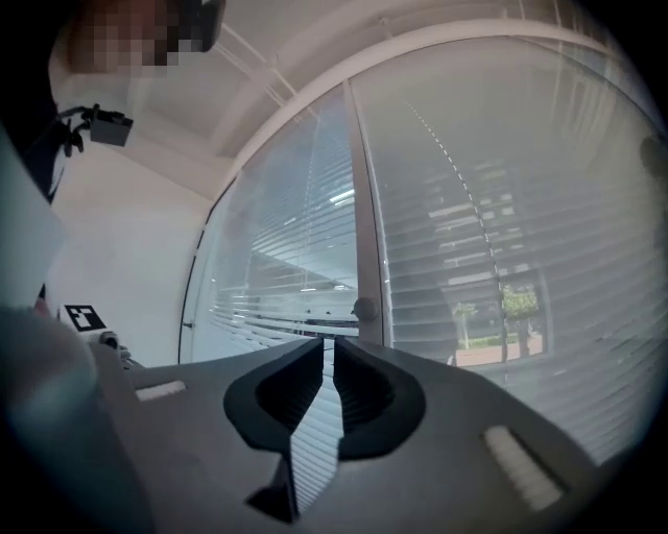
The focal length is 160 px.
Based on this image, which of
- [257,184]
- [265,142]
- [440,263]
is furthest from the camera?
[265,142]

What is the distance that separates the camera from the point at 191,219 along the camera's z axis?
55.30 inches

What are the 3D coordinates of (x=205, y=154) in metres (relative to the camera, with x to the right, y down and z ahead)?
(-1.704, -1.450, 1.564)

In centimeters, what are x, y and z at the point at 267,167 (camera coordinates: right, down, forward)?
(-30.3, -45.4, 67.0)

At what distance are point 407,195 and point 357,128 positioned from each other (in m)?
0.280

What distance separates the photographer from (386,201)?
0.235 metres

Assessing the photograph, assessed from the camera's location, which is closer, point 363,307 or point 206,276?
point 363,307

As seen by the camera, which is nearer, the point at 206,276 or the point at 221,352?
the point at 221,352

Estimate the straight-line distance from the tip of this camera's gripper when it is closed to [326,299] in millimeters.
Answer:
161

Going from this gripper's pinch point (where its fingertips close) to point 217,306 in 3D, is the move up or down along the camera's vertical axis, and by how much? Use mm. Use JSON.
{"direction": "down", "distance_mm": 133}

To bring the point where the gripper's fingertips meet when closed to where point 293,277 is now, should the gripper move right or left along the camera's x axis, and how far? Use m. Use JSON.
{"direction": "left", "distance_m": 0.074}

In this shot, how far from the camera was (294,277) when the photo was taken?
33.7cm

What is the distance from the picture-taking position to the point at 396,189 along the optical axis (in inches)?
9.07

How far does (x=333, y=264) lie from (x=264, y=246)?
27.8 centimetres

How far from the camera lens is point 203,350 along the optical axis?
574 millimetres

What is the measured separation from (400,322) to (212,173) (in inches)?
99.28

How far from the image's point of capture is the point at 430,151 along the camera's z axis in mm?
206

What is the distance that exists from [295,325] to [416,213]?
0.287 metres

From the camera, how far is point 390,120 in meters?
0.281

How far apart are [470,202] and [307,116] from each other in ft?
2.873

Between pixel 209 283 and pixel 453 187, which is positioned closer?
pixel 453 187

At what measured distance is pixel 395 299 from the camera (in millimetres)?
186

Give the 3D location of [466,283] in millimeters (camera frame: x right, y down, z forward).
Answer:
(148, 24, 142)

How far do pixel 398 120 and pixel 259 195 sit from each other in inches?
22.27

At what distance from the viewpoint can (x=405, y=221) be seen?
20.8 cm

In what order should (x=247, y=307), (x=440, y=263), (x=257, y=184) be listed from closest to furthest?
1. (x=440, y=263)
2. (x=247, y=307)
3. (x=257, y=184)

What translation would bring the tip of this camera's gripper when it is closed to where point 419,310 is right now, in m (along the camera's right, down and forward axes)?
(0.109, 0.004, 0.059)
